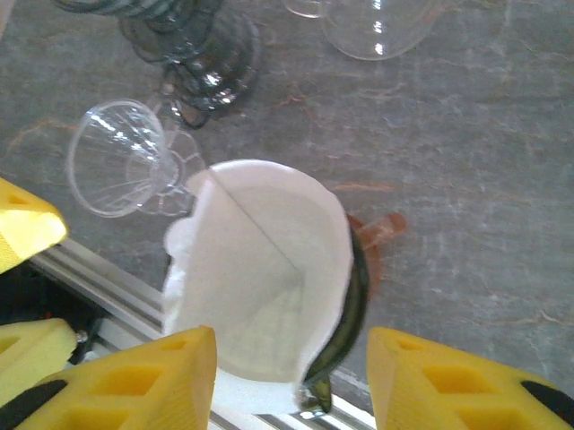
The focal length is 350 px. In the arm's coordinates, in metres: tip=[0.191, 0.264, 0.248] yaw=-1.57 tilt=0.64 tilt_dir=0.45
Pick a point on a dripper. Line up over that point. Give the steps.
Dripper: pixel (357, 288)
Where the gripper would land: (329, 313)
Error right in the image ≈ 0.008 m
Error up in the image ≈ 0.008 m
Image right, in the arm's axes = (cos(yaw), sin(yaw)) = (cos(-1.57), sin(-1.57)) = (0.001, -1.000)
Image up, in the arm's axes = (-sin(yaw), cos(yaw)) = (1.000, 0.001)
Move = error right × image right + error up × image up = 0.008 × (0.001, -1.000) + 0.008 × (1.000, 0.001) = (0.008, -0.008) m
Goal = tip + move = (0.191, 0.264) + (0.008, -0.008) = (0.199, 0.256) m
Length of the move = √(0.008² + (-0.008)²) = 0.011 m
Lined up already (within 0.02 m)? 0.011 < 0.02, so yes
